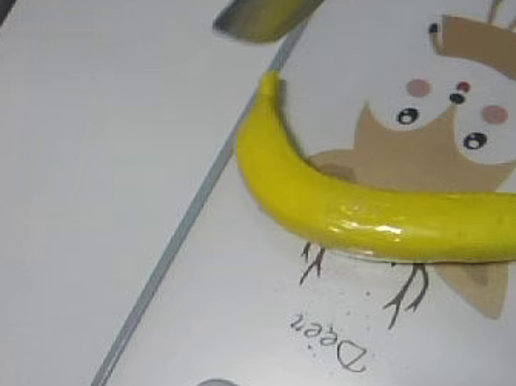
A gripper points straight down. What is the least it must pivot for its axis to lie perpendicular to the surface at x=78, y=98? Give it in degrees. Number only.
0
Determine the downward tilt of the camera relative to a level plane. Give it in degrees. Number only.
64
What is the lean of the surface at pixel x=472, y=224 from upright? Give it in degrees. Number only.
85
